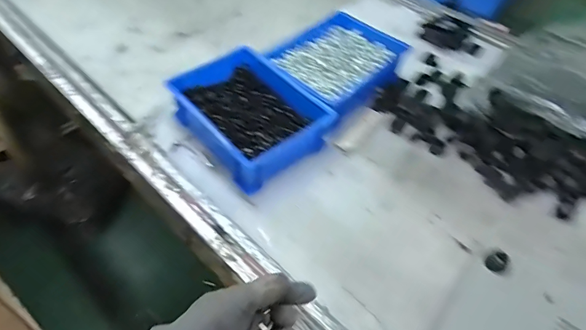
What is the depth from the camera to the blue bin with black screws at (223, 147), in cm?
56.9
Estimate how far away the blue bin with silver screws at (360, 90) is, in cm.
64.0
